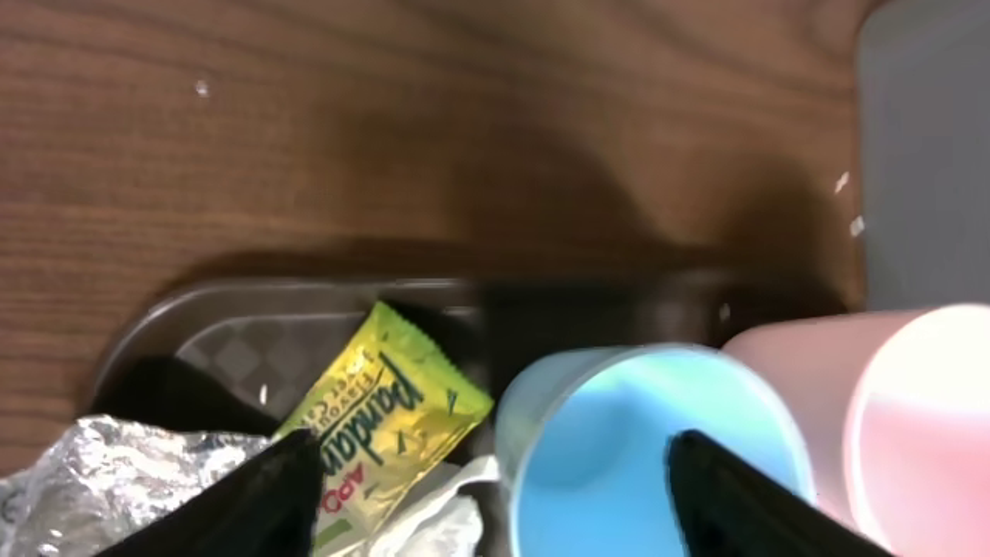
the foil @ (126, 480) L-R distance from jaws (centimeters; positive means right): -11.1
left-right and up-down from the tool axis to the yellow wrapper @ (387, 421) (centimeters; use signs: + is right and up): -3.7, -4.7
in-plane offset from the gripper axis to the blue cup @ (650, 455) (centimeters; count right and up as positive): 5.4, -5.9
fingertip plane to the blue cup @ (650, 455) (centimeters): 5.9
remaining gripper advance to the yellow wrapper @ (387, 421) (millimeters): 62
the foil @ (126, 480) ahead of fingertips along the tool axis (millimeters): 37
